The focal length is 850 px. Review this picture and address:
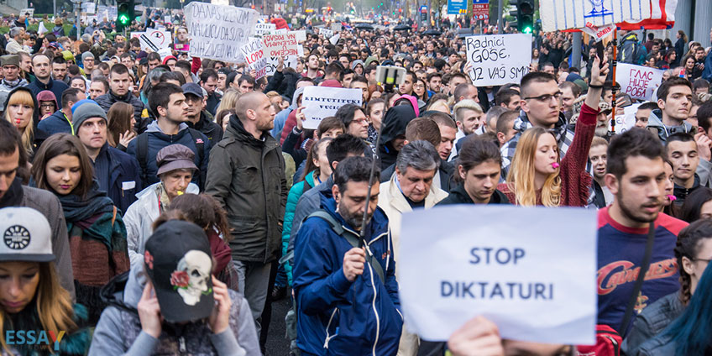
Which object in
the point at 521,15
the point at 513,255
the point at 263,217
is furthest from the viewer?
the point at 521,15

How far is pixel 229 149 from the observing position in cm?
653

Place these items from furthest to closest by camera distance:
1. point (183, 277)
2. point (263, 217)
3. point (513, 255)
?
point (263, 217), point (183, 277), point (513, 255)

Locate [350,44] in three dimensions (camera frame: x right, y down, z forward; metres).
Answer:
(-0.21, -5.27, 33.47)

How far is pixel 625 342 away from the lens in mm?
3584

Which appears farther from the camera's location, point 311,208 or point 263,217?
point 263,217

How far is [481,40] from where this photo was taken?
12.6 m

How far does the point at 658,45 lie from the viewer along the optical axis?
22.5 metres

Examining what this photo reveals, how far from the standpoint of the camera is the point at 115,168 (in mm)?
6555

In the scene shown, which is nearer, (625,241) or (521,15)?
(625,241)

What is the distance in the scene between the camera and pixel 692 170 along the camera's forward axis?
6.38 metres

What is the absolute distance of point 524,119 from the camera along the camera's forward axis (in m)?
6.87

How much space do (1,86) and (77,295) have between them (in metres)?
8.29

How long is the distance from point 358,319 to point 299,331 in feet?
1.52

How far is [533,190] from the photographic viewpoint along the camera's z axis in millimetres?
5438

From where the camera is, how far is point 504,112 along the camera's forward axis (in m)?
7.83

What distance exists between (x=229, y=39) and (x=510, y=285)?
11.9 meters

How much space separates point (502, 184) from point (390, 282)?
1209 mm

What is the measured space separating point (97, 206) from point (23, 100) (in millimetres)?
3351

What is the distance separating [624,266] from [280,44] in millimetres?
11597

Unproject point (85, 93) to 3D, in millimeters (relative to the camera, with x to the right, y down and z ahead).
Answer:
(-3495, -1089, 10977)

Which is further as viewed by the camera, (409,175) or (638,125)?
(638,125)

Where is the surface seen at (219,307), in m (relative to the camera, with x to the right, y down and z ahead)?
(-0.50, 0.48, 3.12)
